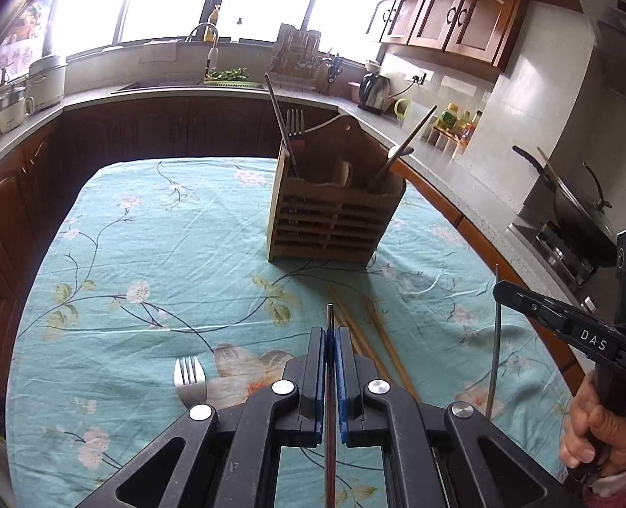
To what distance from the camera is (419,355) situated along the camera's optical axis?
286 mm

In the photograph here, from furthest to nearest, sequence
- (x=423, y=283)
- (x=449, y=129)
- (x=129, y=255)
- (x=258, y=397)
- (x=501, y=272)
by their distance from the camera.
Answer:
(x=449, y=129)
(x=501, y=272)
(x=423, y=283)
(x=129, y=255)
(x=258, y=397)

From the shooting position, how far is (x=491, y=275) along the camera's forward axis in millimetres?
465

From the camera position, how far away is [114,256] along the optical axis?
281 millimetres

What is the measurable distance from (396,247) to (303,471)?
1.196 ft

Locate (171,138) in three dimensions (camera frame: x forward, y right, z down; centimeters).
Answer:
(103.7, -65.5, -53.4)

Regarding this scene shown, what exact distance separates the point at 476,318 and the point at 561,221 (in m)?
0.54

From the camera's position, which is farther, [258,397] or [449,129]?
[449,129]

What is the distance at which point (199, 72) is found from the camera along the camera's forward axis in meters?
1.21

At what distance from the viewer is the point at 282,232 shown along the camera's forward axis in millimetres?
324

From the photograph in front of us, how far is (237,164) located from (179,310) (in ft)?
1.20

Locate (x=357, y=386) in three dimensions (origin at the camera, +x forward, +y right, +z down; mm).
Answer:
(86, 15, 47)

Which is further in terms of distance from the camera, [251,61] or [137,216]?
[251,61]

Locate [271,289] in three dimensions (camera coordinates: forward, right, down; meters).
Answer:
(0.312, -0.049, 0.041)

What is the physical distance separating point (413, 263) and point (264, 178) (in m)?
0.32

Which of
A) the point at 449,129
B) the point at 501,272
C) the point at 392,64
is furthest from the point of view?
the point at 392,64

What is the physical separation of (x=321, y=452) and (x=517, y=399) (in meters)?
0.29

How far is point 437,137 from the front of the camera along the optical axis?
110.4 cm

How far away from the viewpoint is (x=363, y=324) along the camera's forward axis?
305 mm

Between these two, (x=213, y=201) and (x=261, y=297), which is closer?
(x=261, y=297)

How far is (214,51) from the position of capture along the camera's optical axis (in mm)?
1130

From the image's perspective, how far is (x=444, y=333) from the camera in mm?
321

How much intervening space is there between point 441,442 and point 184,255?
328 millimetres
